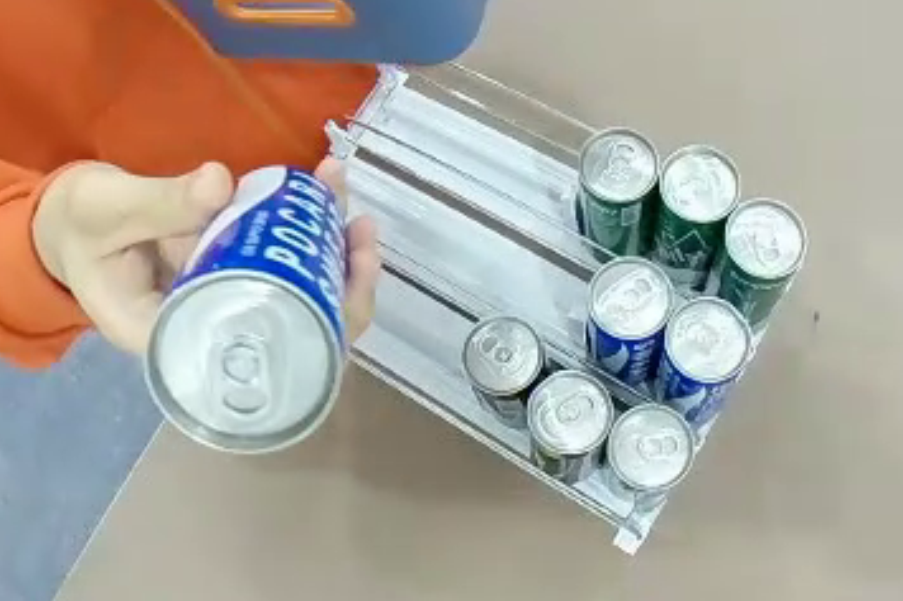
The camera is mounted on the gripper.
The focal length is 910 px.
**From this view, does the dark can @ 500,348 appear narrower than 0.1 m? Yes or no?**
Yes

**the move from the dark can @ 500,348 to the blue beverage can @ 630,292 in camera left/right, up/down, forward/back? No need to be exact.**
Right by 0.07 m, up by 0.03 m, back by 0.03 m

